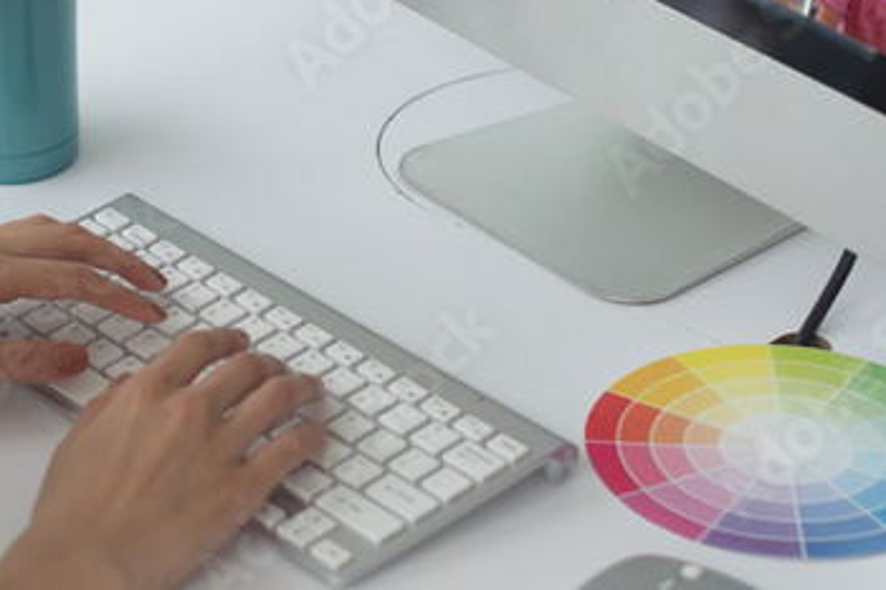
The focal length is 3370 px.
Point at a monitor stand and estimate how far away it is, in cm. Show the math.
Position in the image: (596, 201)
Edges: (408, 155), (793, 231)
Apparent size = sqrt((793 - 408)^2 + (231 - 155)^2) = 392 px
True size ≈ 17.7 cm
Distance from the camera = focal length * true size / apparent size = 3370 * 17.7 / 392 = 152.2 cm
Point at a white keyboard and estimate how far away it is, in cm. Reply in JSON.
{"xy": [360, 411], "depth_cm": 136.4}
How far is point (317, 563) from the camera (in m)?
1.290
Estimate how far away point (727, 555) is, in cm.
130.0
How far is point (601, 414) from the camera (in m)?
1.379
